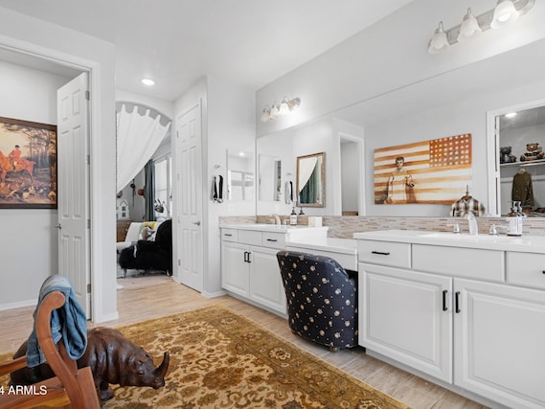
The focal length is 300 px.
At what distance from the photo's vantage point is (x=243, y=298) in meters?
3.38

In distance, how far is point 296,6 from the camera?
7.79ft

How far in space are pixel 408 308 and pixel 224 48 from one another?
288 centimetres

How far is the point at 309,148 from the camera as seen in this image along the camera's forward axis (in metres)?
3.23

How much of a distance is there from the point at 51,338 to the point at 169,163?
600cm

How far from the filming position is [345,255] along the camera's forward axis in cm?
216

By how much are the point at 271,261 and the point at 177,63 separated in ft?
8.01

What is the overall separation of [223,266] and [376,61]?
2.70 m

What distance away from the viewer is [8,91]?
3.39 meters

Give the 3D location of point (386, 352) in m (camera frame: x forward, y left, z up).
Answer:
(1.88, -0.73, -0.95)

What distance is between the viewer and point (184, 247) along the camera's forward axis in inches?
164

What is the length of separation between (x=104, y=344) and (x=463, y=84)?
2.71 meters

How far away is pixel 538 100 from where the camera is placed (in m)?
1.73

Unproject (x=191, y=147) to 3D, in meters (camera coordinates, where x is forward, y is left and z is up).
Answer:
(4.00, 1.08, 0.76)

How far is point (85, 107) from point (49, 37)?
609 millimetres

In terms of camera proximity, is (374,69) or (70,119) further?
(70,119)

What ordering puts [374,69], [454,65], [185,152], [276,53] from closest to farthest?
[454,65]
[374,69]
[276,53]
[185,152]

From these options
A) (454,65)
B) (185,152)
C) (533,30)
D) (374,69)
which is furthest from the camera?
(185,152)

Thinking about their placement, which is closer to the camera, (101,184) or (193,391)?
(193,391)

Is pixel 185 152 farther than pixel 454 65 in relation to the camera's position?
Yes

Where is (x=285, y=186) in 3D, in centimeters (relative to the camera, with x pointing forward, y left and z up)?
(358, -17, 22)

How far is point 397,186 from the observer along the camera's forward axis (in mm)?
2435

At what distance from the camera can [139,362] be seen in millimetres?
1495
